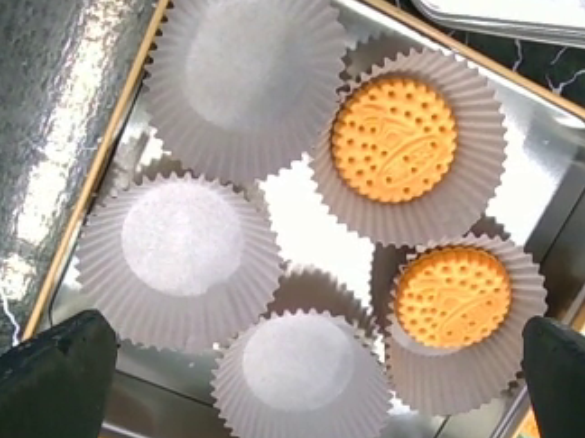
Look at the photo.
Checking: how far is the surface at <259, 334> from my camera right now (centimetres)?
27.4
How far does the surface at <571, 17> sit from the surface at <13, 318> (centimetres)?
25.8
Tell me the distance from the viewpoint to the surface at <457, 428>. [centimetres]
30.8
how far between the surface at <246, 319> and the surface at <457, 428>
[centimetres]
11.3
